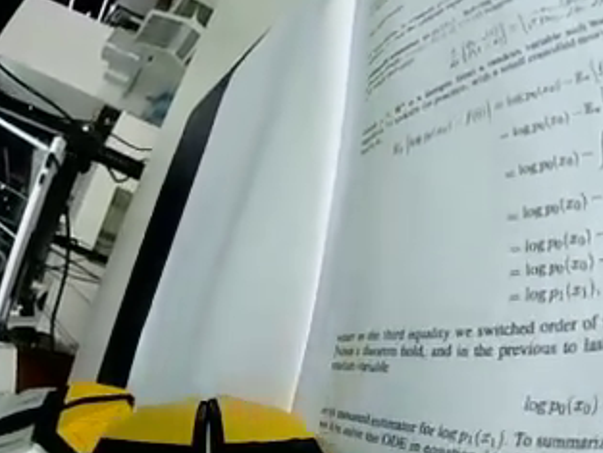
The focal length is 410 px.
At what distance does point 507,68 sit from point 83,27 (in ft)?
15.958

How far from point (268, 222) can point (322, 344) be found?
0.069 meters

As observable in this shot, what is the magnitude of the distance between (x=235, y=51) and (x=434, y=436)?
0.384 metres

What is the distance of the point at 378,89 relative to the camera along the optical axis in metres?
0.124

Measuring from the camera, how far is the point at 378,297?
0.302ft

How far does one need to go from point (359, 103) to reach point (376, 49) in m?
0.022

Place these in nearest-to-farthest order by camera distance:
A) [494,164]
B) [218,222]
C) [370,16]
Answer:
[494,164] < [370,16] < [218,222]

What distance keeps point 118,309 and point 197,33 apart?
2943 mm

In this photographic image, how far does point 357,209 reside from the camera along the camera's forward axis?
0.375 ft

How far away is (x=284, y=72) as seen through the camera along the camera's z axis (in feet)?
0.691

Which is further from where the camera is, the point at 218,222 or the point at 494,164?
the point at 218,222

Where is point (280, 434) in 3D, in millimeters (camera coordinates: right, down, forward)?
(-3, 50, 89)

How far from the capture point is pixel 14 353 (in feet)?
5.371

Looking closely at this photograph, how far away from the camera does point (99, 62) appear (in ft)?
12.157

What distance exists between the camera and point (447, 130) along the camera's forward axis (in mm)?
91

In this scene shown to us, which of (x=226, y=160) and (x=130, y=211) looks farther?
(x=130, y=211)

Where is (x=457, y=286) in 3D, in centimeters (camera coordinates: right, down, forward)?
(3.0, 1.1, 7.4)

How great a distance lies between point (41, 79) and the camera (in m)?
3.502

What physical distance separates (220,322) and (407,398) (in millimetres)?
106

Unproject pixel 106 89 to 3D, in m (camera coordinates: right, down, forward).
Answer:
(-1.960, -1.450, 3.703)

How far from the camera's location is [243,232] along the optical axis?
0.593 feet

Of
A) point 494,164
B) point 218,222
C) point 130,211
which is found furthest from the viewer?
point 130,211

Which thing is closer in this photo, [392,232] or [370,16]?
[392,232]
